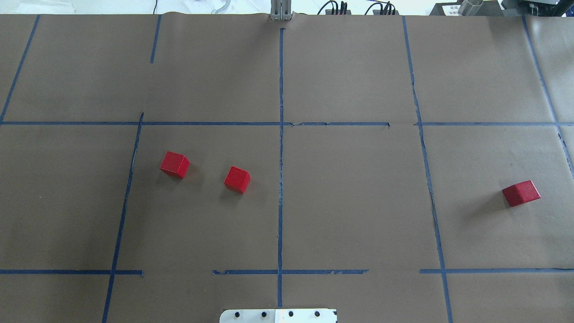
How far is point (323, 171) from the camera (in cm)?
85.2
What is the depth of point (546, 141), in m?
0.891
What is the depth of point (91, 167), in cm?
85.2
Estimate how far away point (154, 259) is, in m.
0.765
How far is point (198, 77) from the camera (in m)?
0.951
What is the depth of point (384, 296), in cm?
74.0
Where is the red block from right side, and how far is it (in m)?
(519, 194), 0.783 m
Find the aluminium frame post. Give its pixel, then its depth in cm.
(280, 10), 98.9 cm
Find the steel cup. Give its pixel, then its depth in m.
(467, 7), 1.074 m
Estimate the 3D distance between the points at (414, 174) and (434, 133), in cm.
14.1
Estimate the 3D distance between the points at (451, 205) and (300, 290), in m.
0.448
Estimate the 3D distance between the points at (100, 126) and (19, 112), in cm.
23.9
